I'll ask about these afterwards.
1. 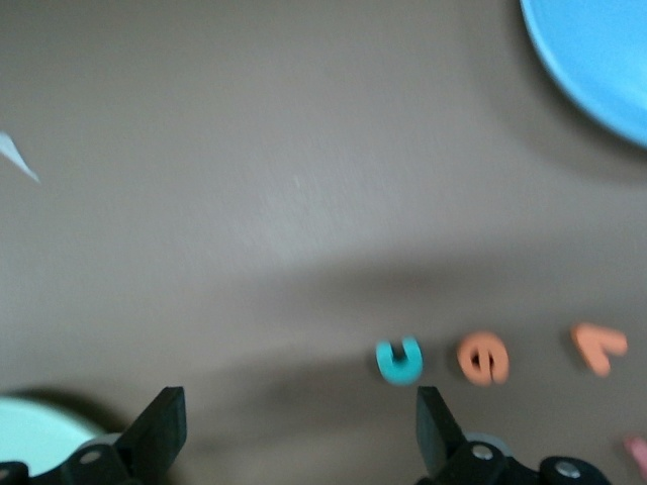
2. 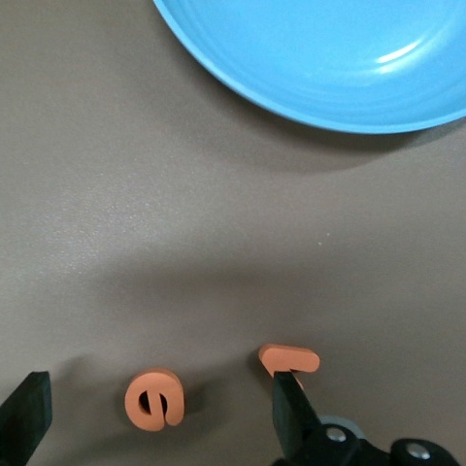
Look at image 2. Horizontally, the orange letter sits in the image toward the left.
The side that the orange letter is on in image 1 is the right.
